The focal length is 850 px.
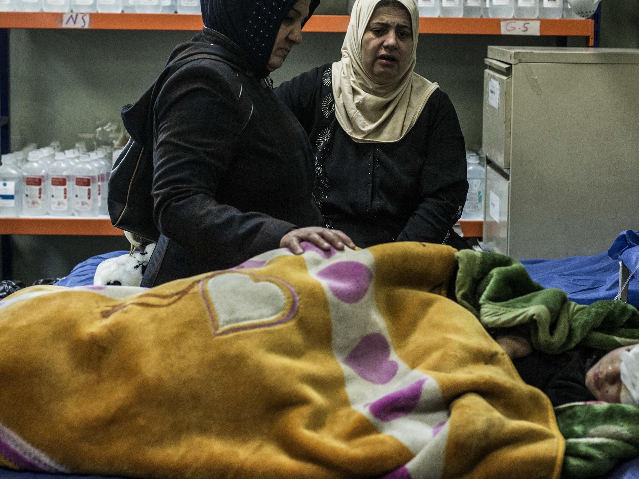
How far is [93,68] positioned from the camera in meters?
3.85

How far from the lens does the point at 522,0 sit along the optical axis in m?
3.29

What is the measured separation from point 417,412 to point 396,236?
3.90 feet

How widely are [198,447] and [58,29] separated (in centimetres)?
266

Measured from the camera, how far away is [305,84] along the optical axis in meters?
2.73

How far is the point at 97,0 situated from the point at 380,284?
7.12 feet

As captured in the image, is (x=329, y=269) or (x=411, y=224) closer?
(x=329, y=269)

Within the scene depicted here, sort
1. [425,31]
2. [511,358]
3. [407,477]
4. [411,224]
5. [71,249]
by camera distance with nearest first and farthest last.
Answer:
[407,477] < [511,358] < [411,224] < [425,31] < [71,249]

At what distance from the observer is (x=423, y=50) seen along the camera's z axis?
3.86 meters

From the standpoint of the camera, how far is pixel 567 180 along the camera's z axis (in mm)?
2910

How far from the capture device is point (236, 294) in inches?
58.7

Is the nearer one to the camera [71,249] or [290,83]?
[290,83]

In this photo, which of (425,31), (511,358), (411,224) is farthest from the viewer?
(425,31)

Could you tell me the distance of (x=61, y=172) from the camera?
340 cm

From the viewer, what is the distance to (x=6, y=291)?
2.87 meters

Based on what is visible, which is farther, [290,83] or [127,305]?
[290,83]

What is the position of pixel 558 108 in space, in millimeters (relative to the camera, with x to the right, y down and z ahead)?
(819, -450, 2872)

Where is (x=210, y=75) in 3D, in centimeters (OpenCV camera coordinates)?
(-21, -31, 160)

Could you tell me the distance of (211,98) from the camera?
160cm

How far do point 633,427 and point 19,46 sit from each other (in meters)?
3.22

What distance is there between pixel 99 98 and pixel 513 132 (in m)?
1.96

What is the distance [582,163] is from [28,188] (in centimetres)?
215

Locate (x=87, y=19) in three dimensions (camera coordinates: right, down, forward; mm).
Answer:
(-889, -843, 3224)
